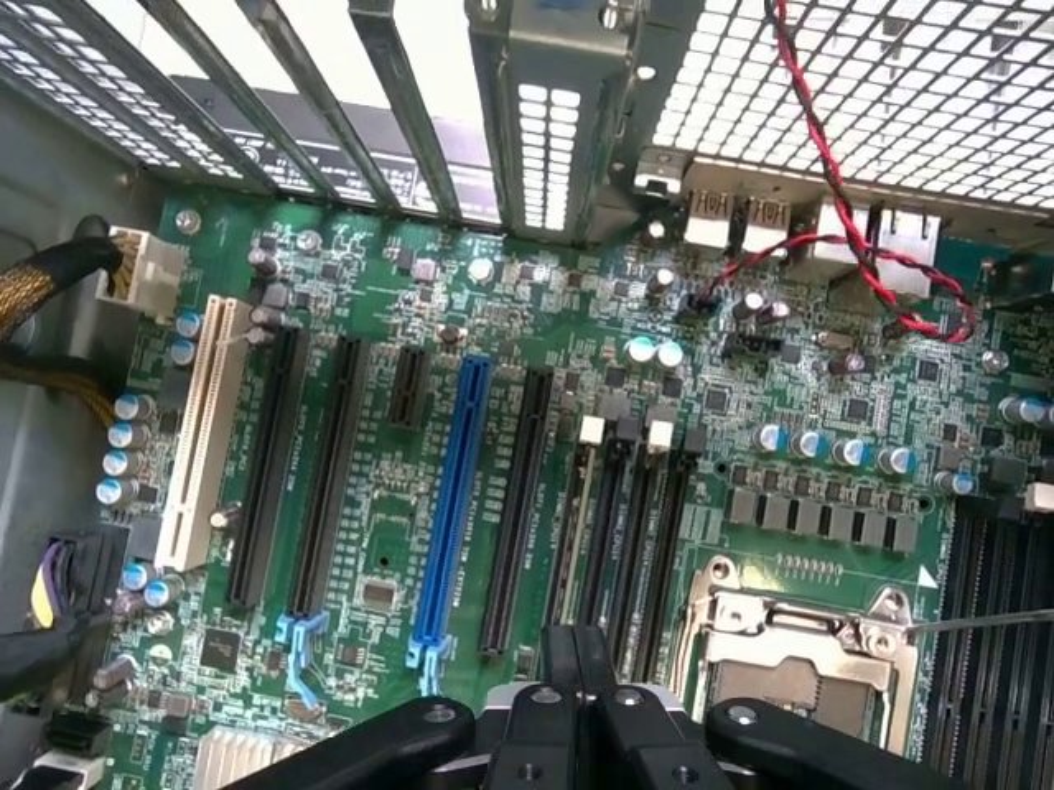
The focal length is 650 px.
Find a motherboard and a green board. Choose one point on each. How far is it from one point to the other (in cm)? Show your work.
Motherboard: at (415, 443), depth ≈ 21.3 cm
Green board: at (562, 308), depth ≈ 21.5 cm
Gap in the image plane ≈ 6.6 cm
Depth gap = 21.5 - 21.3 = 0.2 cm
Straight-line distance = √(gap in the image plane² + depth gap²) = √(6.6² + 0.2²) = 6.6 cm
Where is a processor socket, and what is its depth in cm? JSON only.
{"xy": [835, 667], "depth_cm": 20.2}
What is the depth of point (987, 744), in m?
0.202
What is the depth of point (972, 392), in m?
0.211
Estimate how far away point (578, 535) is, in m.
0.207
